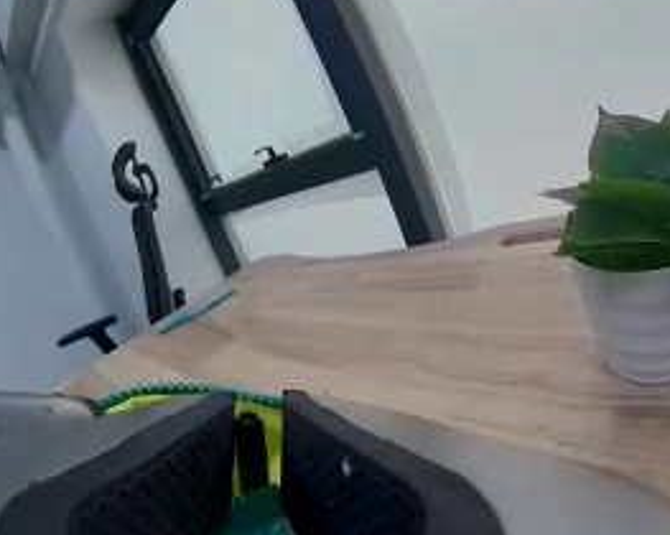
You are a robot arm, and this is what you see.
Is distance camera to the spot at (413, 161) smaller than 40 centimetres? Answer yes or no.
no
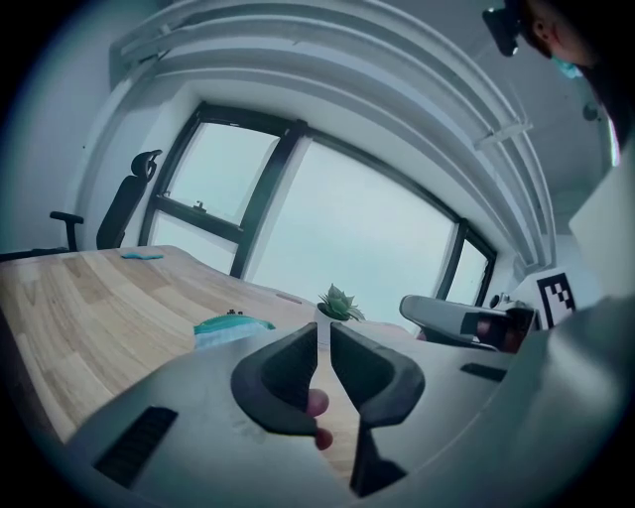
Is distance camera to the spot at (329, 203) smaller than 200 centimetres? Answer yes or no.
yes
